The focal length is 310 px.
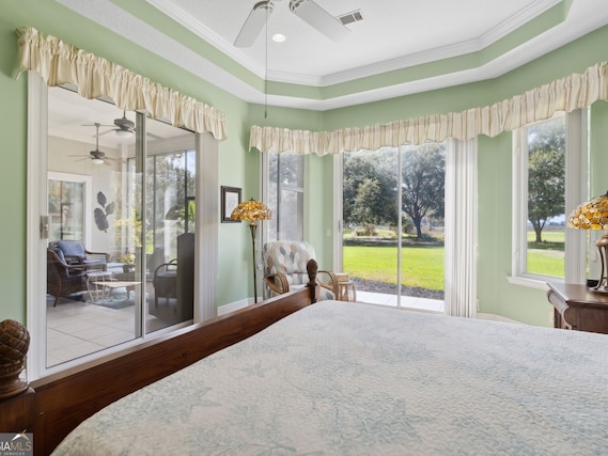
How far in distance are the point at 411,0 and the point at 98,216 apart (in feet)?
10.7

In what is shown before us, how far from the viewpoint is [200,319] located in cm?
356

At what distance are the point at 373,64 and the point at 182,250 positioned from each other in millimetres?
3150

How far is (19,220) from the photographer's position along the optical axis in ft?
7.04

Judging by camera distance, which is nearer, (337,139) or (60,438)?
(60,438)

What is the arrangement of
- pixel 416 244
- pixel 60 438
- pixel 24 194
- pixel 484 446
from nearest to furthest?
1. pixel 484 446
2. pixel 60 438
3. pixel 24 194
4. pixel 416 244

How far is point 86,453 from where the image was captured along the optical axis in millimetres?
716

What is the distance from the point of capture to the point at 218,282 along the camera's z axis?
3.87 metres

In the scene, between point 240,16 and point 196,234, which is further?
point 196,234

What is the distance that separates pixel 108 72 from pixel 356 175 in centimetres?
311

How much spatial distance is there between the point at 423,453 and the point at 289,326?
926mm

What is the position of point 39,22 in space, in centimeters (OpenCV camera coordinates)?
(-185, -144, 221)

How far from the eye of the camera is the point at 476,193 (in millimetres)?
3656

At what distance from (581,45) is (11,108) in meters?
4.49

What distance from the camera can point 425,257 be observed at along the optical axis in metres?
4.12

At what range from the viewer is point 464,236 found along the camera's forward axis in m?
3.69

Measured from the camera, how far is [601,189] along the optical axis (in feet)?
8.45

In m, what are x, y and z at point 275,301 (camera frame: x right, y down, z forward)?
(-0.17, 0.45, 1.90)

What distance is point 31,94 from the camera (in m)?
2.18

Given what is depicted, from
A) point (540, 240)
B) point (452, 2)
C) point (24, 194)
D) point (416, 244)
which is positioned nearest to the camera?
point (24, 194)

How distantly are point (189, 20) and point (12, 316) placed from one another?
2746mm

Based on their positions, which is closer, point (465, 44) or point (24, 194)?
point (24, 194)

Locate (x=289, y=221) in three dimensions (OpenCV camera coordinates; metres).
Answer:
(-0.22, -0.09, 4.57)
